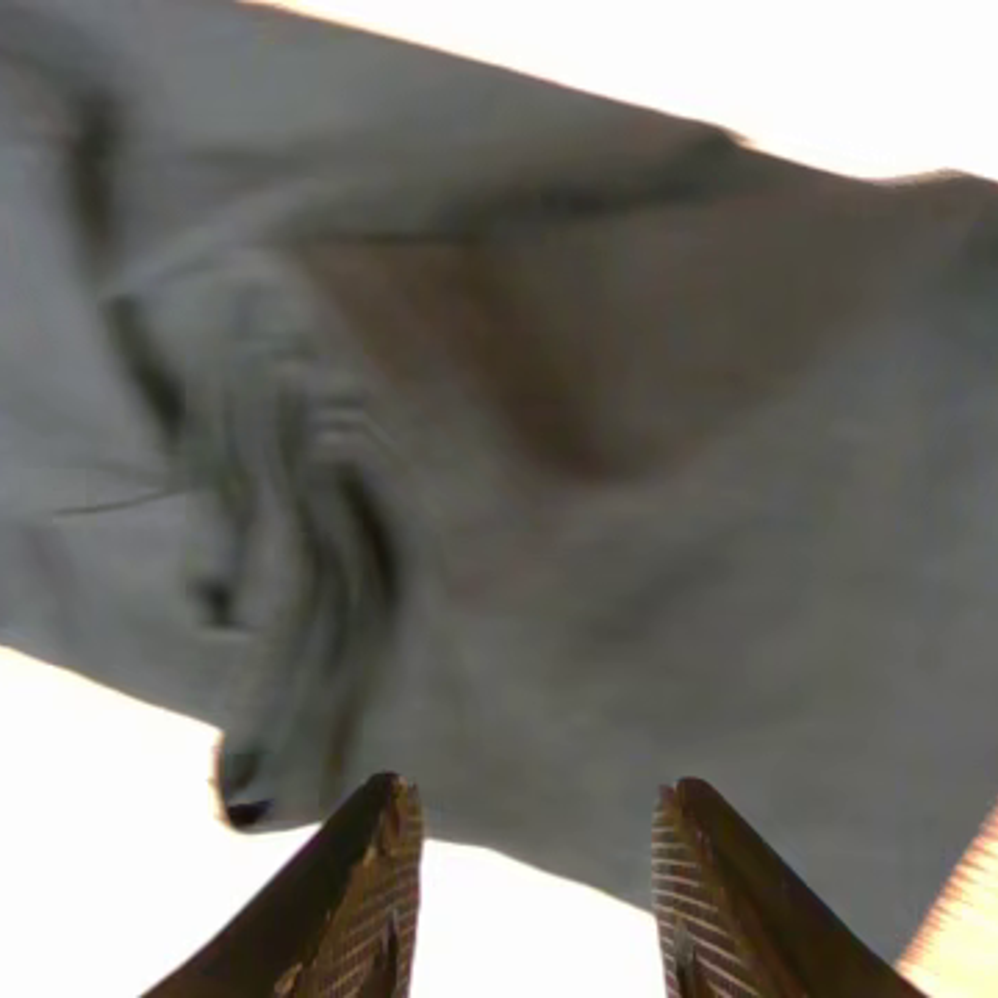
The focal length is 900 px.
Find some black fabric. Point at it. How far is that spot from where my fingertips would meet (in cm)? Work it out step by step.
Where the fingertips would meet: pixel (530, 825), depth ~ 9.5 cm
Black fabric: pixel (722, 417), depth ~ 19.7 cm
Forward = object depth - fingertip depth = 19.7 - 9.5 = 10.2 cm
Right of the fingertips ~ 4.2 cm
Down from the fingertips ~ -5.2 cm
Straight-line distance = sqrt(forward**2 + right**2 + down**2) = sqrt(10.2**2 + 4.2**2 + (-5.2)**2) = 12.2 cm
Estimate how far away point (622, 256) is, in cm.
19.6
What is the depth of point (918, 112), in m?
0.181
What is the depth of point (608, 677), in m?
0.216
